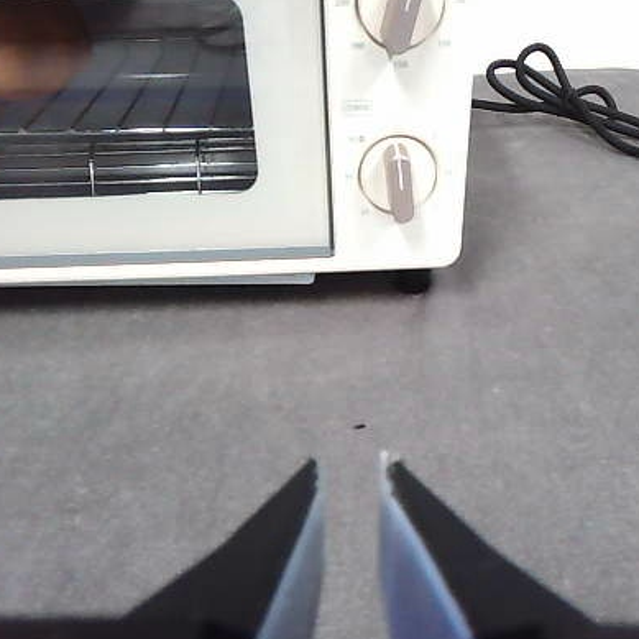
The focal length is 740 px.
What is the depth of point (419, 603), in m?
0.10
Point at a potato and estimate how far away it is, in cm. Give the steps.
Position in the image: (12, 43)
Edges: (12, 2), (12, 97)
Apparent span = 97 - 2 = 95 px
Real span ≈ 4.1 cm
Distance from the camera = focal length * real span / apparent span = 740 * 4.1 / 95 = 31.9 cm
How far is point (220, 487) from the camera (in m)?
0.29
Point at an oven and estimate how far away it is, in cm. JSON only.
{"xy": [289, 122], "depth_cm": 33.8}
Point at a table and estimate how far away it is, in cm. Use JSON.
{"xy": [610, 368], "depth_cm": 35.5}
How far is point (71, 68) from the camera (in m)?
0.32
